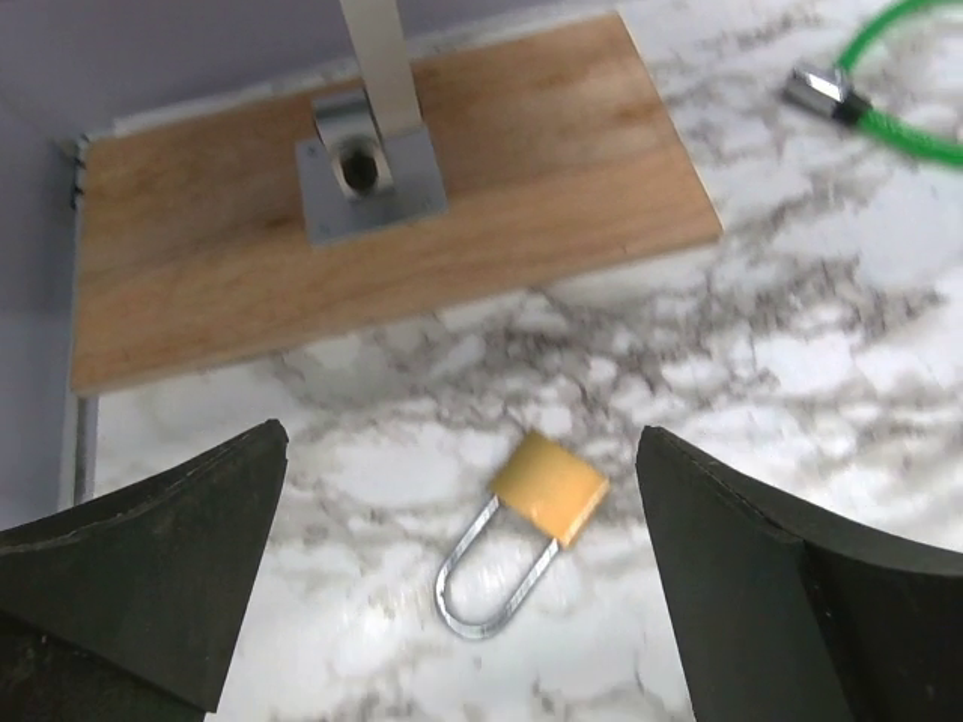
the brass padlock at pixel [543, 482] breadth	4.7 cm
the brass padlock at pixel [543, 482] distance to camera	32.7 cm
